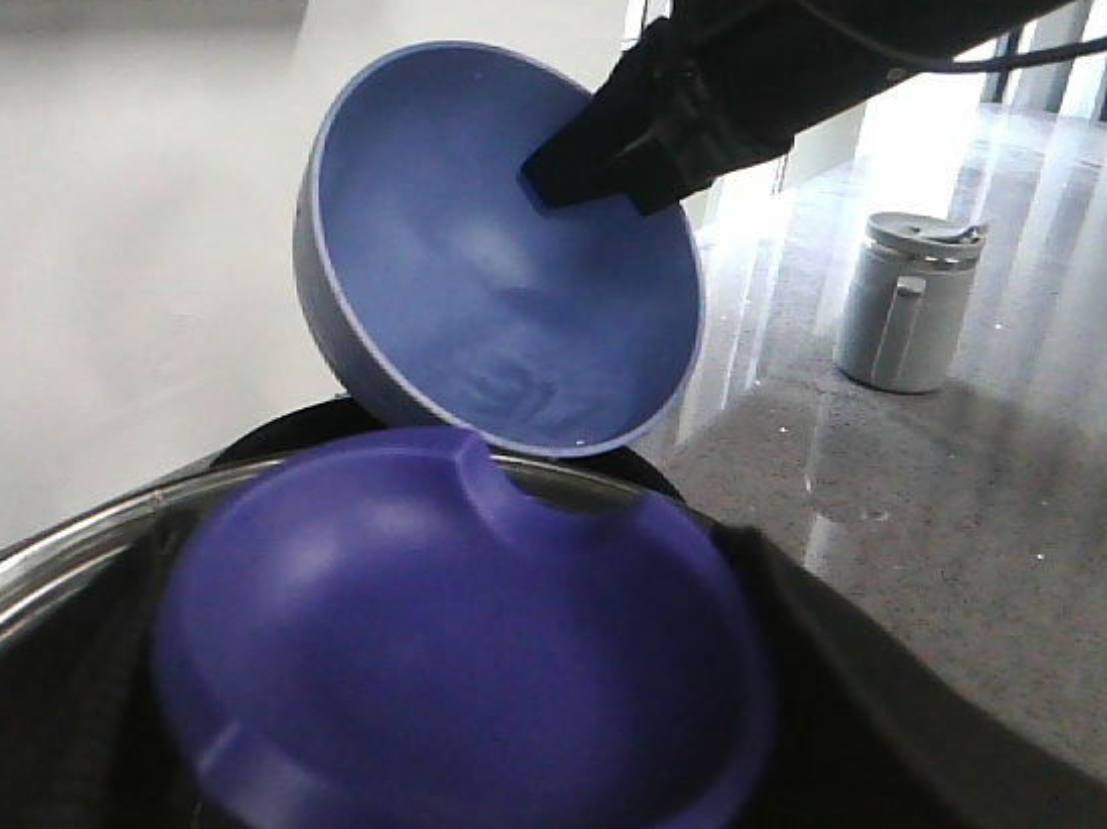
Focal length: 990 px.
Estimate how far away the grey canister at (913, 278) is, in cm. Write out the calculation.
True size ≈ 14.1 cm
Endpoints: (883, 389), (930, 217)
Size in pixels = √((930 − 883)² + (389 − 217)²) = 178 px
Distance = focal length × true size / size in pixels = 990 × 14.1 / 178 = 78.4 cm
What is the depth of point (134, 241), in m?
0.512
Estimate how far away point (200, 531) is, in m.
0.093
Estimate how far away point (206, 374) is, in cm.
58.1
